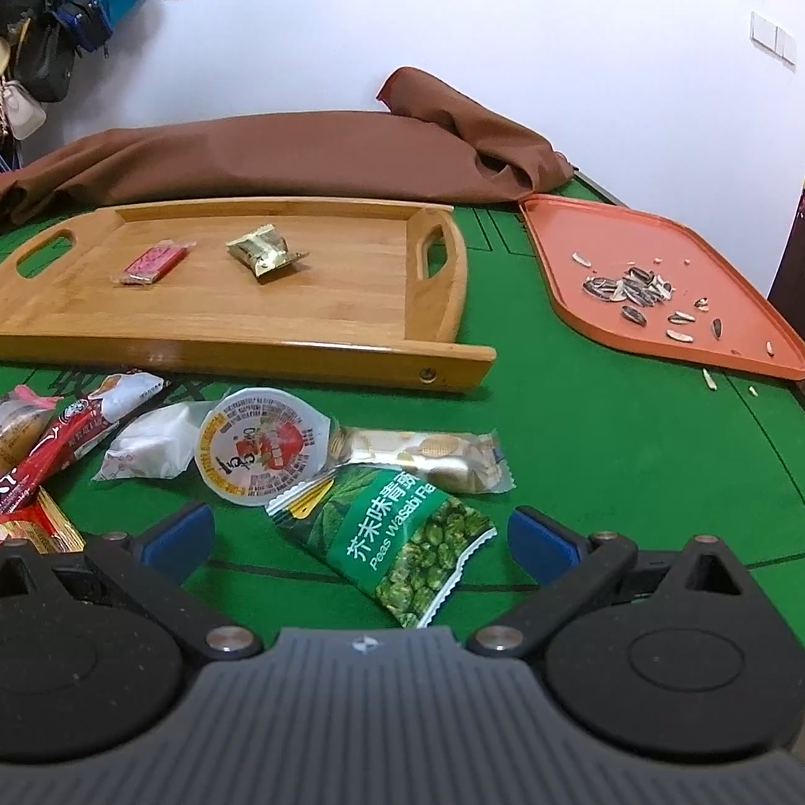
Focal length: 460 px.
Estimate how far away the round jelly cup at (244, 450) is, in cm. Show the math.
Actual span ≈ 5.1 cm
Edges: (202, 474), (317, 411)
Span in pixels = sqrt((317 - 202)^2 + (474 - 411)^2) = 131 px
Distance = focal length * actual span / span in pixels = 460 * 5.1 / 131 = 17.9 cm
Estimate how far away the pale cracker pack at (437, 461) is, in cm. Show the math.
Actual span ≈ 7.2 cm
Edges: (333, 457), (506, 464)
Span in pixels = sqrt((506 - 333)^2 + (464 - 457)^2) = 173 px
Distance = focal length * actual span / span in pixels = 460 * 7.2 / 173 = 19.1 cm
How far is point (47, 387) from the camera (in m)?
0.231
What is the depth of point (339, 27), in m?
0.772
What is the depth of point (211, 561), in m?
0.157
